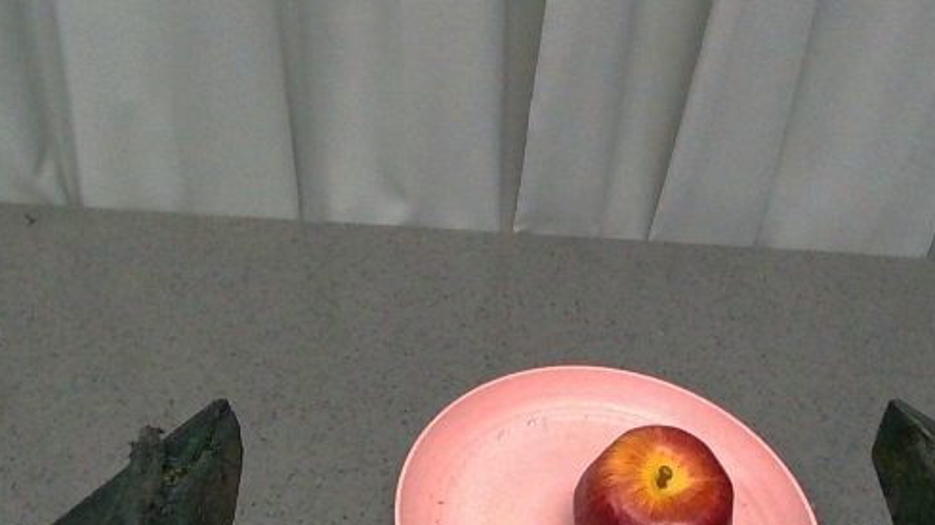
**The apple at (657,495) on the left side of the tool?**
No

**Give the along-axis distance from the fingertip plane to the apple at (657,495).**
I'd say 185 mm.

